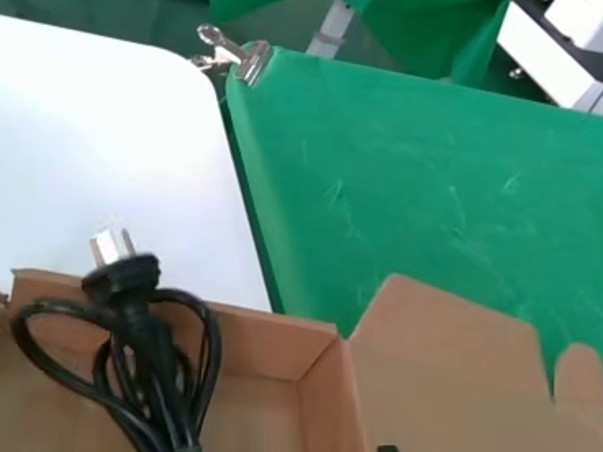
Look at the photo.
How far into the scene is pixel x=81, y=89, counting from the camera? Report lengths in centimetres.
Close to 47.1 centimetres.
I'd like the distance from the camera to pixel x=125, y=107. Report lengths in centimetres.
About 47.8 centimetres from the camera.
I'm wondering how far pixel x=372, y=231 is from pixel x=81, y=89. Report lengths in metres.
Straight line: 0.240 metres.
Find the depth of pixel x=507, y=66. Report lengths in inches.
Approximately 88.7 inches.
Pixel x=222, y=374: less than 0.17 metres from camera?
Nope
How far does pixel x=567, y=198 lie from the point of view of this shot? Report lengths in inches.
23.6 inches from the camera.
